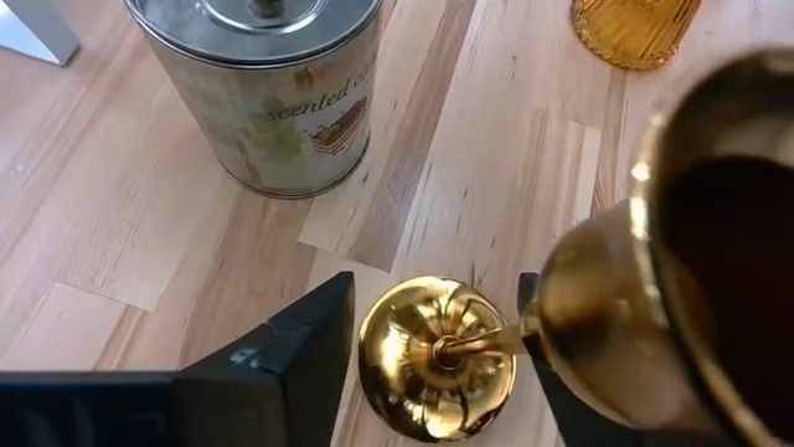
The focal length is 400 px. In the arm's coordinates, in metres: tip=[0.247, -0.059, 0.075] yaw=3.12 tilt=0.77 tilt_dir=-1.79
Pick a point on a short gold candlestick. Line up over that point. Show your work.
Short gold candlestick: at (437, 358)
Spot straight below the gripper: (394, 334)
Offset right in the image ≈ 0.017 m
Offset up in the image ≈ -0.010 m
Image right, in the arm's axes = (cos(yaw), sin(yaw)) = (cos(3.12), sin(3.12)) = (-1.000, 0.022)
Image up, in the arm's axes = (-sin(yaw), cos(yaw)) = (-0.022, -1.000)
Move = offset right · image right + offset up · image up = 0.017 · (-1.000, 0.022) + (-0.010) · (-0.022, -1.000) = (-0.017, 0.010) m
Goal = tip + move = (0.247, -0.059) + (-0.017, 0.010) = (0.230, -0.049) m
Distance to move = √((-0.017)² + 0.010²) = 0.01972 m
Lined up already (within 0.02 m)? 0.01972 < 0.02, so yes
